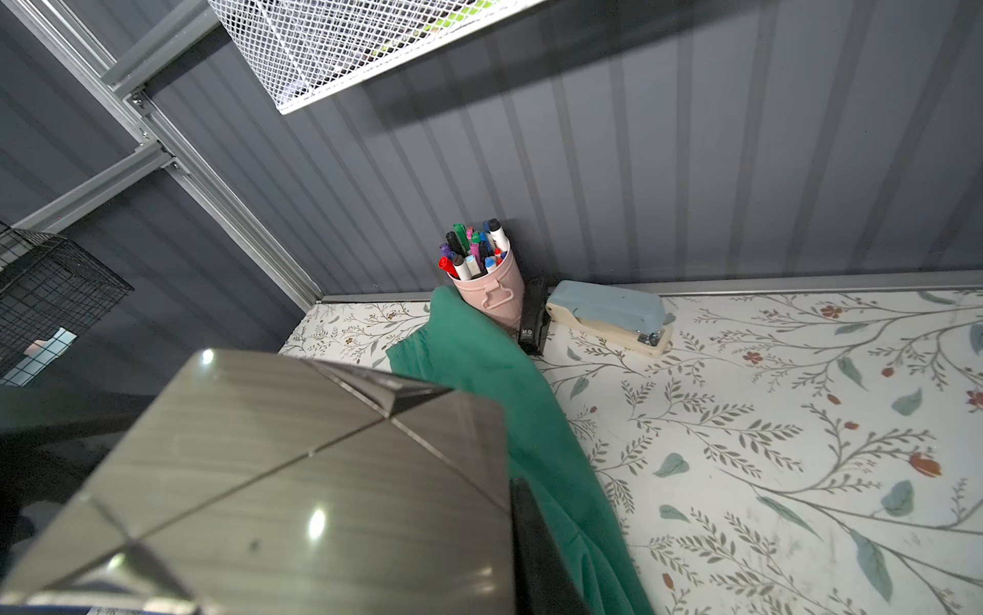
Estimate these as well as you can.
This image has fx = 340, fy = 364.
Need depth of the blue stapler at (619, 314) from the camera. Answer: 15.6 inches.
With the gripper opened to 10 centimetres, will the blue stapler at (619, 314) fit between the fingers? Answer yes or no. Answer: Yes.
